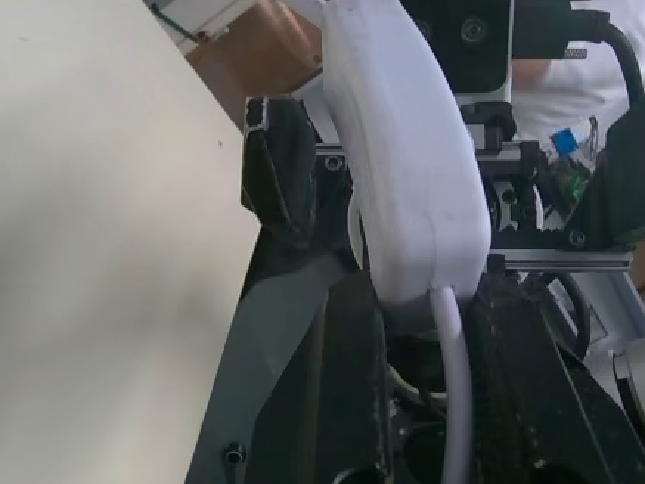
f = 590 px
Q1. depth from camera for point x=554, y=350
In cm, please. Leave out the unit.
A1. 6.9

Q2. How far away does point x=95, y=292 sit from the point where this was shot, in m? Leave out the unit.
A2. 0.336

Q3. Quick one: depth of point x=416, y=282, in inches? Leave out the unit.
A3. 3.1

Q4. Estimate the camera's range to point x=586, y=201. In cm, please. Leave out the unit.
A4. 15.1

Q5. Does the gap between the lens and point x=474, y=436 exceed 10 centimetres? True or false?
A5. false

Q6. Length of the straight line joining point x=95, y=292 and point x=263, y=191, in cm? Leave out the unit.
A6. 24.0

